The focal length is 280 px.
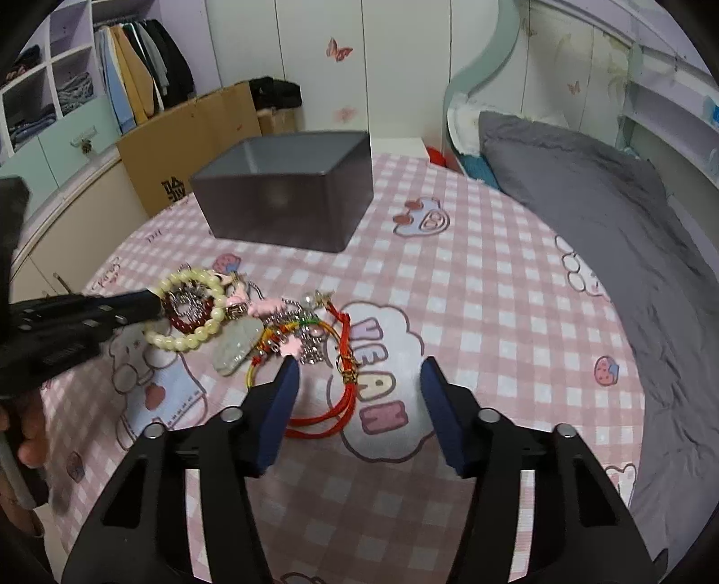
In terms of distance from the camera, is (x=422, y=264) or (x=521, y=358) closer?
(x=521, y=358)

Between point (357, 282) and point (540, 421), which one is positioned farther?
point (357, 282)

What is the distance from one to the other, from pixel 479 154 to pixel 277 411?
1.140 meters

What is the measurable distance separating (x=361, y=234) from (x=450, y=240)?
0.071 meters

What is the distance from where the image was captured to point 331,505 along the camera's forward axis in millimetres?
99

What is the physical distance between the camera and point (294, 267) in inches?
7.99

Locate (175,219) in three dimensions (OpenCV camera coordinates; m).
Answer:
(-0.229, -0.092, 0.285)

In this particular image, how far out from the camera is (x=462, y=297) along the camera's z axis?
0.172m

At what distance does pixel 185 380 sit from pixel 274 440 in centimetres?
10.7

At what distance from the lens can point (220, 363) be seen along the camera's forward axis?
0.151 m

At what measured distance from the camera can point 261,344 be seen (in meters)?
0.155

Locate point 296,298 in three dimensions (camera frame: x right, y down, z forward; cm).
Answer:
(-4.1, 0.4, 18.3)

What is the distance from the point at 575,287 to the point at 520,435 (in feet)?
0.540

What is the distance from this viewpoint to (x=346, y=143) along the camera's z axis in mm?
195

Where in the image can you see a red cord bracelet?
(338, 409)

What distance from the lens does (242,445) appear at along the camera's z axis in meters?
0.065

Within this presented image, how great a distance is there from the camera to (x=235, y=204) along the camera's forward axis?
0.200m

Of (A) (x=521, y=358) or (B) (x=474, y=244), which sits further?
(B) (x=474, y=244)
